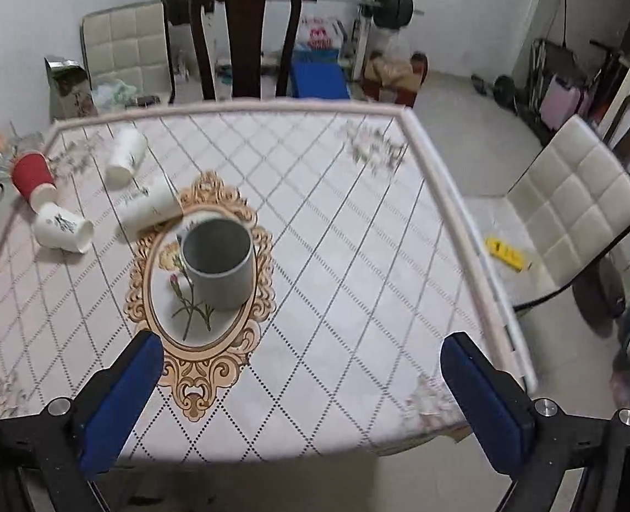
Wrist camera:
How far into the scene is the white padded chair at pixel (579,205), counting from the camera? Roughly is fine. 30 inches
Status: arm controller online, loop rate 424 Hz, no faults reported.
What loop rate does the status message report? 424 Hz
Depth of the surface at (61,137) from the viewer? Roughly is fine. 23 inches
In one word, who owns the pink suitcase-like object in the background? Unknown
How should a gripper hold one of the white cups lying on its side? Grip it gently around the sides so that it isn't crushed.
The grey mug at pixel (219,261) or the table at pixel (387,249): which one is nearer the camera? the grey mug
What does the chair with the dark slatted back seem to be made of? It seems to be made of dark wood.
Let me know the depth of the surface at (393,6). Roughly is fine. 60 inches
